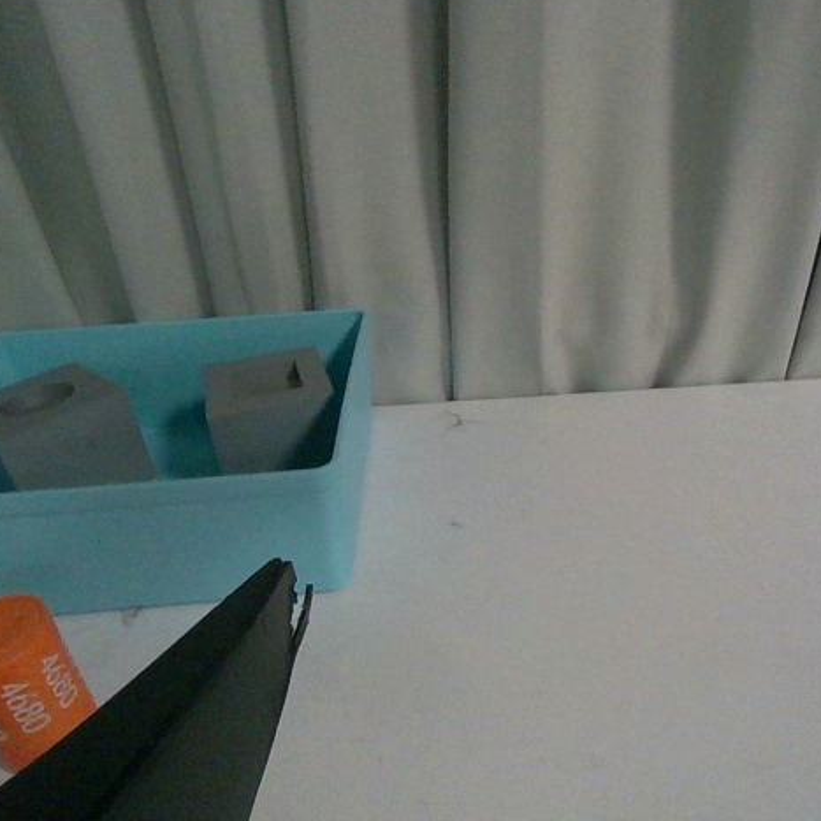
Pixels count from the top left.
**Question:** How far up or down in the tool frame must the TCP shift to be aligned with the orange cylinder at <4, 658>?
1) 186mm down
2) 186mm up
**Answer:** 1

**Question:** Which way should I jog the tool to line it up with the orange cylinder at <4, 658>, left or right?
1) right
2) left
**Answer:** 2

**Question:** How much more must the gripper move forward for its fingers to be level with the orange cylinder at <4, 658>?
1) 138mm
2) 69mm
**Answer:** 1

